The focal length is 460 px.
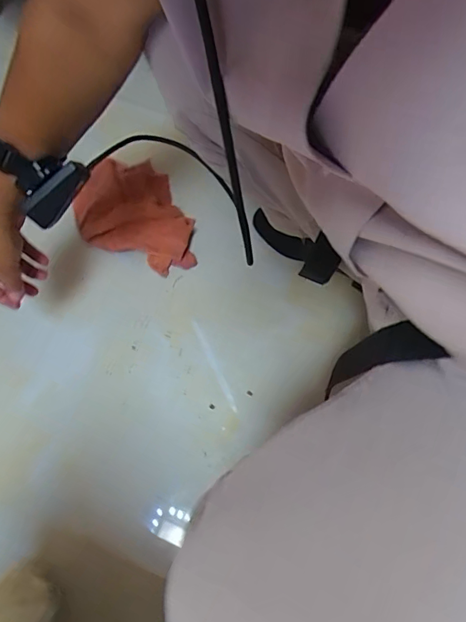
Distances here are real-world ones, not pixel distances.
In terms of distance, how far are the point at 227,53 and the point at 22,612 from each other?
54.0 centimetres

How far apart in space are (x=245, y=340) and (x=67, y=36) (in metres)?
0.416

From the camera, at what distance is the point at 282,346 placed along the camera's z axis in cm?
64.4

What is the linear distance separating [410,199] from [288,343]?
0.481 m

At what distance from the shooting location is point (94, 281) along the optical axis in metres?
0.692

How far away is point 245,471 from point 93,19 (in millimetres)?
328

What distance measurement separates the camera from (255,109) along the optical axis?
0.193m

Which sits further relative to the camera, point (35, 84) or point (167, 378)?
point (167, 378)

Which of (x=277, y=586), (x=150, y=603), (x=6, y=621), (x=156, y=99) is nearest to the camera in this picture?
(x=277, y=586)

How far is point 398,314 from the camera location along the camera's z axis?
0.342m

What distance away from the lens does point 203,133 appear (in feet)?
1.240

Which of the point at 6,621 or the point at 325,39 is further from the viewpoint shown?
the point at 6,621

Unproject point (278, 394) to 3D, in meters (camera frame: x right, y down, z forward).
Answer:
(0.062, 0.114, 0.620)

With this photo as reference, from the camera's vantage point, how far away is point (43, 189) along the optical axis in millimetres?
423

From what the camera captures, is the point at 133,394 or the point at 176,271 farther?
the point at 176,271

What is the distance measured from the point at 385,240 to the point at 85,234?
0.561m

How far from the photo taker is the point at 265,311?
66.0 cm

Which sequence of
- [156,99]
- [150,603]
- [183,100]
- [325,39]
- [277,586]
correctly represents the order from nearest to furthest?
[325,39], [277,586], [183,100], [150,603], [156,99]

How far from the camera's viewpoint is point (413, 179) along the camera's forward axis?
166mm

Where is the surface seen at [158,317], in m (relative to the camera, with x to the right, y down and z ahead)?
(-0.108, 0.009, 0.660)

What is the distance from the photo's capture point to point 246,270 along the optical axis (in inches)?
26.66

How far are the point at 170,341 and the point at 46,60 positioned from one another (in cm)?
37.5

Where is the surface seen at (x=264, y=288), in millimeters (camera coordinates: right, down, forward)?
(46, -33, 667)
